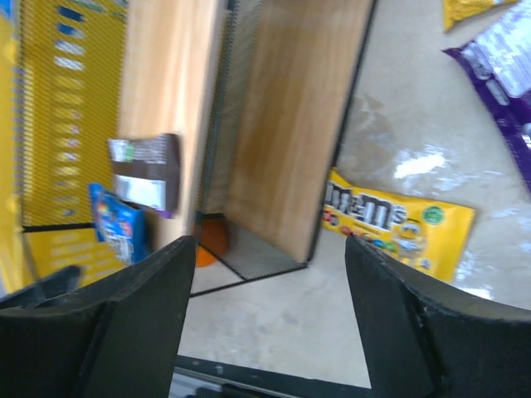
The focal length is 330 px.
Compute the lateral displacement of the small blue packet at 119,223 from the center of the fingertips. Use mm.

125 millimetres to the left

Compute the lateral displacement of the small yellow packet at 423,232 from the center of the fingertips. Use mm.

130 millimetres to the right

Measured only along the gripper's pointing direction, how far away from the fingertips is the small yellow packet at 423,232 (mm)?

77 millimetres

